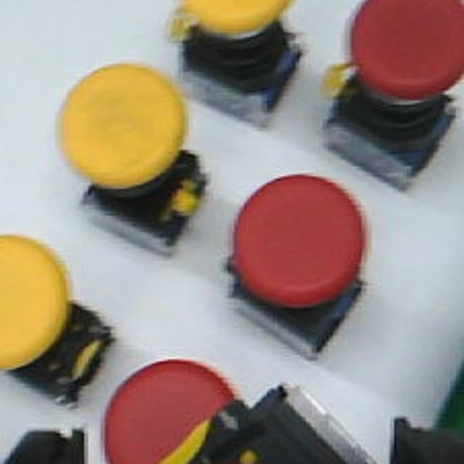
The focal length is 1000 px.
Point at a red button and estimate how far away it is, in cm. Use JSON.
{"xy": [300, 230], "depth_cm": 27.8}
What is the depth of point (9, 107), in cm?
37.7
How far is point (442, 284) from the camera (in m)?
0.35
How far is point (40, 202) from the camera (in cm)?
36.6
